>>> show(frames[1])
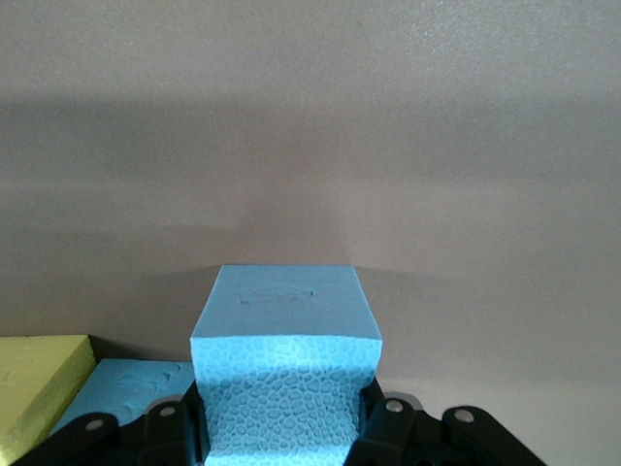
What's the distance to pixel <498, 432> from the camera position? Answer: 9.9 cm
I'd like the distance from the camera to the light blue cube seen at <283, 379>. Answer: 11.9 cm
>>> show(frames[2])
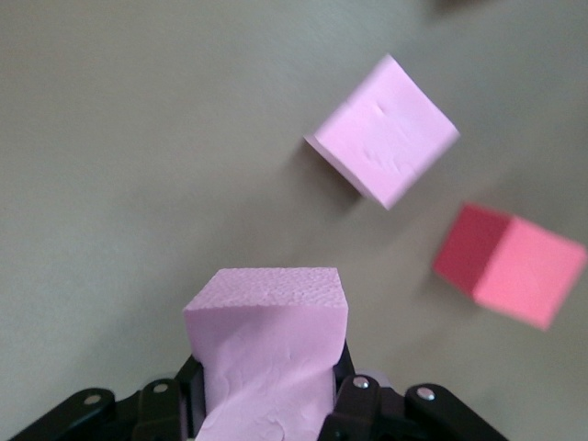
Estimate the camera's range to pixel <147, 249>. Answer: 26.6 cm
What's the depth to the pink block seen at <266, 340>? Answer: 12.6 cm
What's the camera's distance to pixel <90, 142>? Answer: 24.6 cm
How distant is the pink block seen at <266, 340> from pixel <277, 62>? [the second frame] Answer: 19.4 cm
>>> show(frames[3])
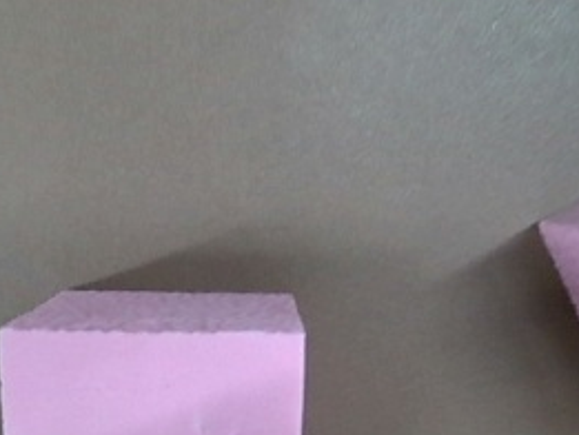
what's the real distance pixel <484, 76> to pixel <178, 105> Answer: 7.7 cm
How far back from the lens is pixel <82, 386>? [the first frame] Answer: 17.4 cm
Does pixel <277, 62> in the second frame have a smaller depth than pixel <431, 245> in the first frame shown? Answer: Nope
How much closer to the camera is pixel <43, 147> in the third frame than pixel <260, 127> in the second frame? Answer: 3.7 cm
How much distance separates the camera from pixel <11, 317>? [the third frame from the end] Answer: 17.6 cm
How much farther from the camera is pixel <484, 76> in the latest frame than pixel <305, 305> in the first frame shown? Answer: 8.9 cm
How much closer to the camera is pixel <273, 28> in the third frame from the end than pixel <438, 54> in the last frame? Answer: 8.7 cm
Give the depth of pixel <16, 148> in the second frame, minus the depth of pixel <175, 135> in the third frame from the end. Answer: 9.6 cm
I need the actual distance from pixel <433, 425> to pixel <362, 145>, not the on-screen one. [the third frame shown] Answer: 7.6 cm
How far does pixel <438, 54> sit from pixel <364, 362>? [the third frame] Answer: 8.0 cm
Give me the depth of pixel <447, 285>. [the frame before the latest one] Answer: 29.7 cm
